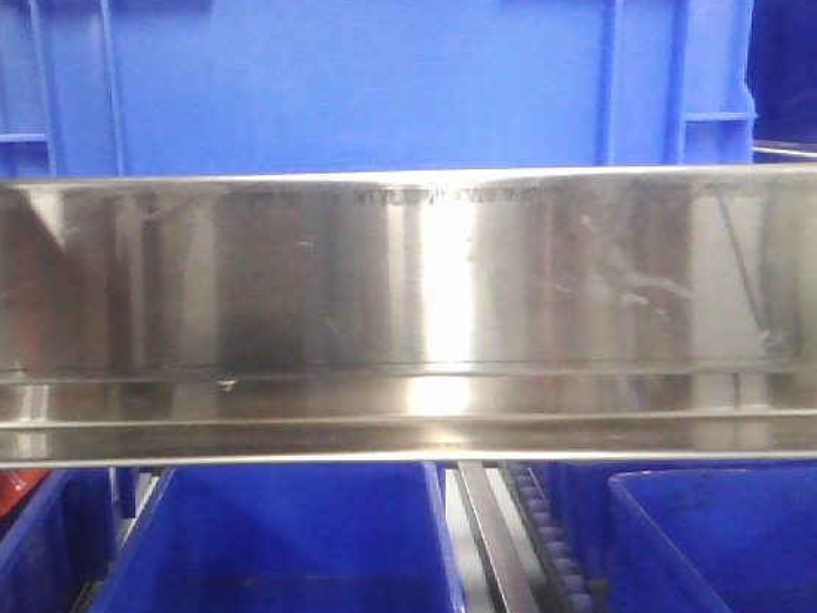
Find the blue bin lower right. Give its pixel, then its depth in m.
(710, 560), 0.857 m
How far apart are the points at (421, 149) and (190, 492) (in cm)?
69.9
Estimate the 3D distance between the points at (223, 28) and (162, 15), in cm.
2.4
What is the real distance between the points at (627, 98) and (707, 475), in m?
0.67
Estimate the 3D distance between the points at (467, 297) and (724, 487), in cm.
74.4
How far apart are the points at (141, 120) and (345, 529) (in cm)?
70.8
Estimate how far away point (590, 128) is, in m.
0.29
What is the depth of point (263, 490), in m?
0.90
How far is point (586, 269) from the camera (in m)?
0.24
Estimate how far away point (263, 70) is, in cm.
28.9
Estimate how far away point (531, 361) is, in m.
0.25
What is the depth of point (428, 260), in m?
0.24
